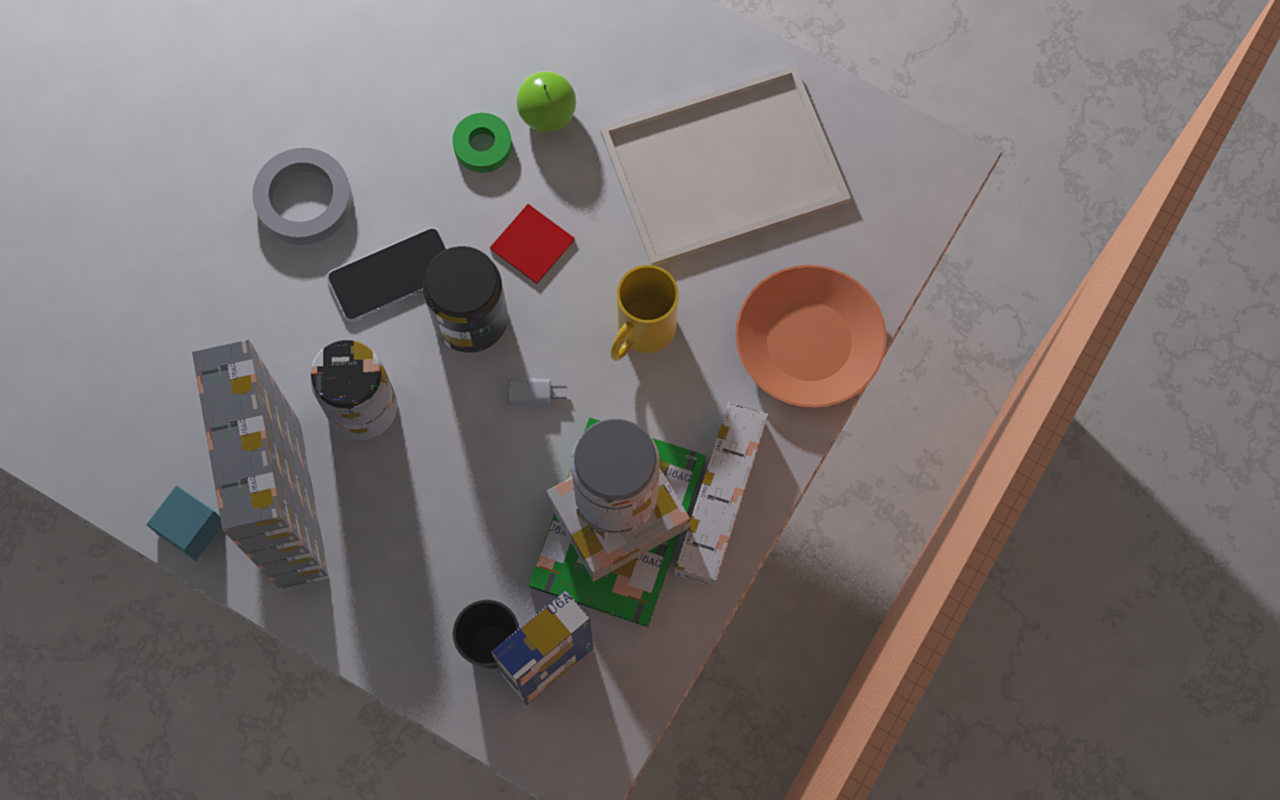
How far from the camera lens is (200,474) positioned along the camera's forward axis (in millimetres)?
2028

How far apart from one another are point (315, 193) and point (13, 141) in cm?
37.1

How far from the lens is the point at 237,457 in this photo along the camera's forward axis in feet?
5.688

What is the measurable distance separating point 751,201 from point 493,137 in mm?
319

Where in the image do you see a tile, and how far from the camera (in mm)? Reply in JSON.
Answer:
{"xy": [532, 243], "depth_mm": 2106}

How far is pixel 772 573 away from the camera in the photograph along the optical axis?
262.7 centimetres

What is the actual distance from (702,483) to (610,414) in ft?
0.465

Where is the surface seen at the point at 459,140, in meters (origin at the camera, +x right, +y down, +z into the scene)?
(-0.215, -0.308, 2.131)

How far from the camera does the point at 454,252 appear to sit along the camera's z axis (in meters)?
1.973

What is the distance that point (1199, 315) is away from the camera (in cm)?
274.8

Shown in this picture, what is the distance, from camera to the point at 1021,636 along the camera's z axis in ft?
8.533

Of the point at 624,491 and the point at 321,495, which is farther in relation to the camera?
the point at 321,495

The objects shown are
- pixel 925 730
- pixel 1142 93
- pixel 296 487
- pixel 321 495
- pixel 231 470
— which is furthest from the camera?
pixel 1142 93

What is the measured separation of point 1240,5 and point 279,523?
75.69 inches

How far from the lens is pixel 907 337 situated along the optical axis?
2.736 m

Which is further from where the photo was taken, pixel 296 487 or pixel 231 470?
pixel 296 487

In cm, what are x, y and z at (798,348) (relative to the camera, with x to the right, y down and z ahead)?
(18.3, -6.0, 207.2)

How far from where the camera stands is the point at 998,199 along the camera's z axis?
2804 millimetres
